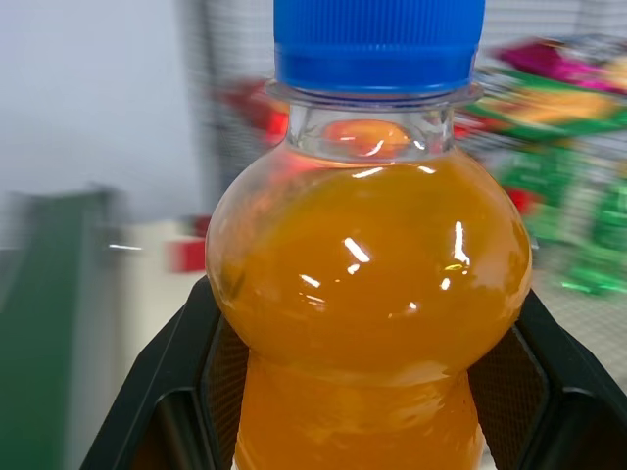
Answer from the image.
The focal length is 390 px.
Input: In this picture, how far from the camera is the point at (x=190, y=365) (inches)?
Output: The point at (x=190, y=365) is at a depth of 2.4 inches.
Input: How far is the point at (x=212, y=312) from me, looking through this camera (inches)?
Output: The point at (x=212, y=312) has a depth from the camera of 2.8 inches.
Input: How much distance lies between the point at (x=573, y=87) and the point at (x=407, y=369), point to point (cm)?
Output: Taking depth into account, the point at (x=573, y=87) and the point at (x=407, y=369) are 38.3 centimeters apart.
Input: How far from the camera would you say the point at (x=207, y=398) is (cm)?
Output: In camera coordinates, the point at (x=207, y=398) has a depth of 6.0 centimeters.
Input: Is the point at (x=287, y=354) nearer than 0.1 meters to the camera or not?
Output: Yes
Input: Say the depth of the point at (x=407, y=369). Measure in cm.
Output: Measured from the camera, the point at (x=407, y=369) is 6.2 centimeters away.
